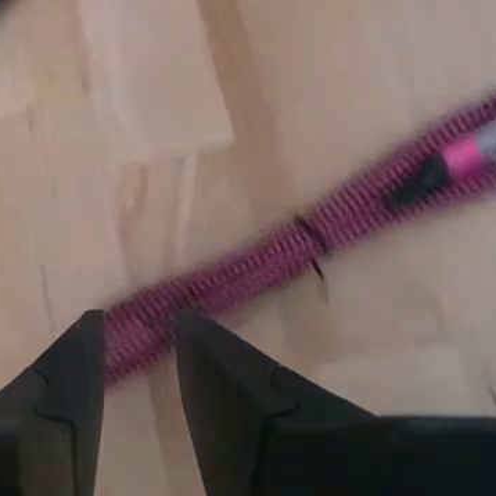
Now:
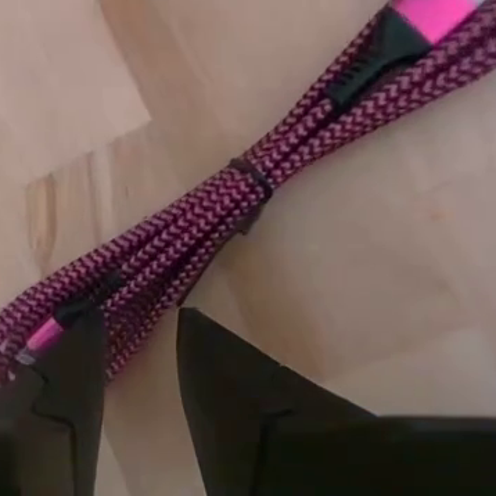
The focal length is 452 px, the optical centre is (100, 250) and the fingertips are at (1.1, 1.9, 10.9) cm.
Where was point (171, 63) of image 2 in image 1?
[258, 102]
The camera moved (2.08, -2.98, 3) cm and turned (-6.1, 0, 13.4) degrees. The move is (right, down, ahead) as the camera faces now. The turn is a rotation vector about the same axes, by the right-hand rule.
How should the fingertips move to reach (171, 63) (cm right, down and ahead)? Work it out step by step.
In image 1: (258, 102)
Lens distortion: small
Without the rotation = (258, 102) rotated by (6.1, 0, -13.4) degrees = (219, 12)
Parallax in y = 12 - 63 = -51 px
Pixels from centre = 12 - 250 = -238 px
Depth = (focal length * move down - pixels from centre * move ahead) / parallax = (452 * (-2.98) - (-238) * 3) / (-51) = (-1346.96 - (-714)) / (-51) = -632.96 / (-51) = 12.4 cm
Right of the camera = (x - centre x) * depth / focal length = (171 - 100) * 12.4 / 452 = 1.9 cm
Down from the camera = (y - centre y) * depth / focal length = (63 - 250) * 12.4 / 452 = -5.1 cm
From the fingertips = (right, down, depth) - fingertips = (1.9, -5.1, 12.4) - (1.1, 1.9, 10.9) = (0.8, -7.0, 1.5) cm
Would the fingertips close on that exact spot? no
